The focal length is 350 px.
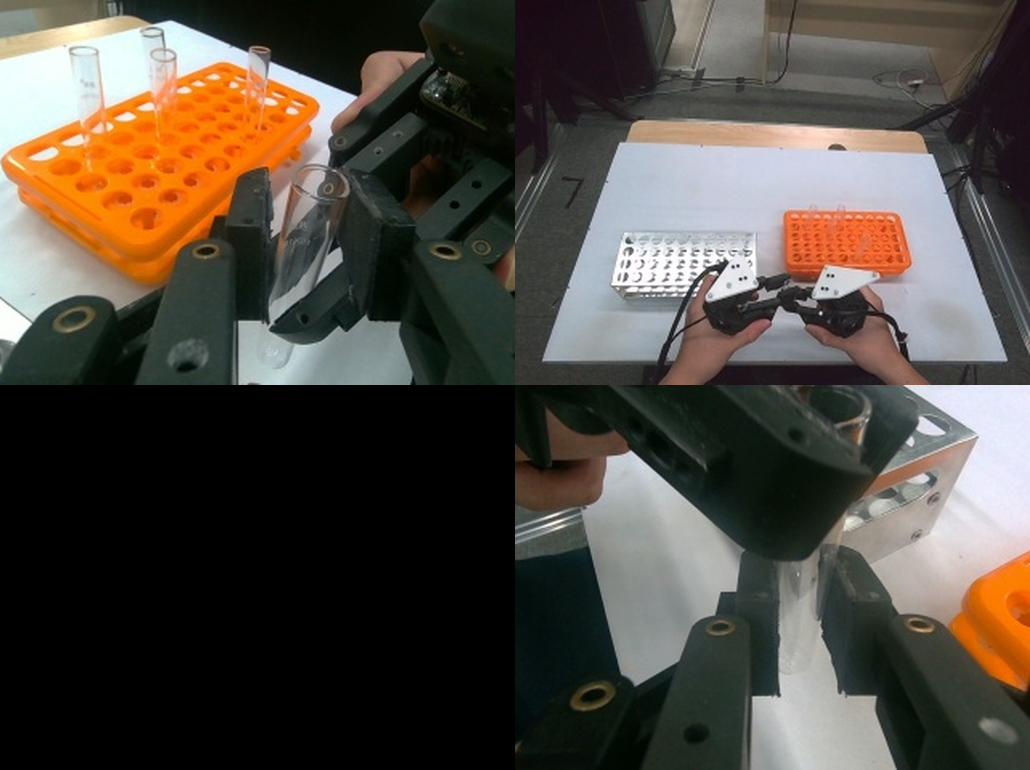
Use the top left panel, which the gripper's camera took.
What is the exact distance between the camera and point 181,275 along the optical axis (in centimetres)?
6.6

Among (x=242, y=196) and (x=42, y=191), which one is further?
(x=42, y=191)

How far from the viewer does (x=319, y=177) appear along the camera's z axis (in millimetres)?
86

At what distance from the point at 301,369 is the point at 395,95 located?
0.157 metres

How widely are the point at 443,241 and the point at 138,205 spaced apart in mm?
173

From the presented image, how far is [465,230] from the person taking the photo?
109 mm

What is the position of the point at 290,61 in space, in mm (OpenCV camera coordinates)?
(112, -442, 1172)

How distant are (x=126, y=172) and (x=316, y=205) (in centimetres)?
18.6

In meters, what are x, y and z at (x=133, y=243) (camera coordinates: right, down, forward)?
(-0.066, 0.027, 0.187)

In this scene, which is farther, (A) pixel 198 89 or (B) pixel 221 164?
(A) pixel 198 89

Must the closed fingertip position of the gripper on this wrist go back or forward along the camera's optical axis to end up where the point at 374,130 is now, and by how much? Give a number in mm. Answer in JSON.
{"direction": "forward", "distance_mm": 24}

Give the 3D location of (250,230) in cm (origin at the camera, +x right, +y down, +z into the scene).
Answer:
(-0.1, 0.8, 7.6)

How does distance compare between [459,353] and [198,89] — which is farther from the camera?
[198,89]

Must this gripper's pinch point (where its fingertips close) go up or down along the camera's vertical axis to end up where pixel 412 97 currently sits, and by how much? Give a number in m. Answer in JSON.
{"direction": "up", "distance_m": 0.040}

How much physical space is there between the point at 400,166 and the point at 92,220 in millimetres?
160

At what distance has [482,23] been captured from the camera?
0.293 feet

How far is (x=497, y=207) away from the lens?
105 mm

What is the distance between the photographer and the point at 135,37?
0.511 meters

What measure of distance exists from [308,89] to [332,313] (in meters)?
0.400

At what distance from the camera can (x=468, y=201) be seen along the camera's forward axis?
10.7 cm

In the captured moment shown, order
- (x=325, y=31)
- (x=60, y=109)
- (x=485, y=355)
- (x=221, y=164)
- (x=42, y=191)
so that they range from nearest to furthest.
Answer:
1. (x=485, y=355)
2. (x=42, y=191)
3. (x=221, y=164)
4. (x=60, y=109)
5. (x=325, y=31)

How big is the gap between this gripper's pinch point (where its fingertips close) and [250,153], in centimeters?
15.7

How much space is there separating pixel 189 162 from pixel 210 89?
11.8 centimetres

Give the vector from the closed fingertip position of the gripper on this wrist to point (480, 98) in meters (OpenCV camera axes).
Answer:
(0.062, -0.034, 0.004)

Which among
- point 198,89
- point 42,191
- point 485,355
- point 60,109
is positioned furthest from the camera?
point 60,109

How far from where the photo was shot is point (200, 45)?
1.711ft

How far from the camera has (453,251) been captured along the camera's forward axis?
6.9 cm
